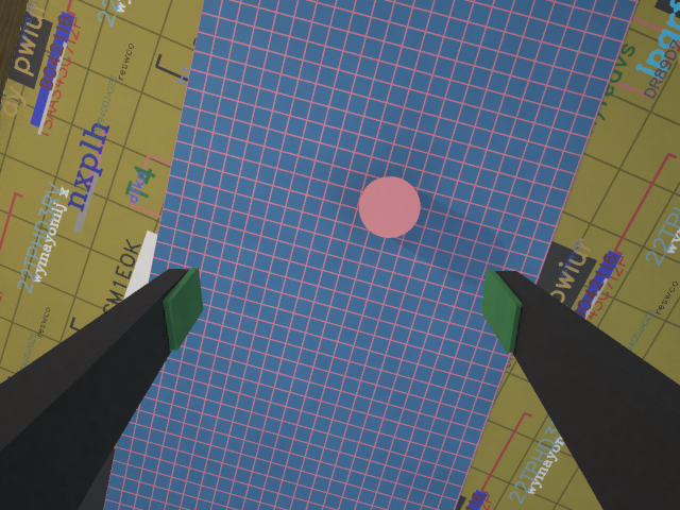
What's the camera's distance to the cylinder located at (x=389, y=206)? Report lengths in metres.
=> 0.263 metres from the camera.
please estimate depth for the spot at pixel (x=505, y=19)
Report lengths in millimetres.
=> Close to 273 millimetres.
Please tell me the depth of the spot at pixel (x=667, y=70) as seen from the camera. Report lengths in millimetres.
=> 273 millimetres, roughly.
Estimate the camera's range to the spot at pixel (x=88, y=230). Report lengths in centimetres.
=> 31.2 centimetres, roughly.
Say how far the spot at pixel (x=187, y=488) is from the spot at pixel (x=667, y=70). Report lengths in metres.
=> Roughly 0.436 metres in a straight line.
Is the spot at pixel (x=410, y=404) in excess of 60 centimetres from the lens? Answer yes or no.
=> no
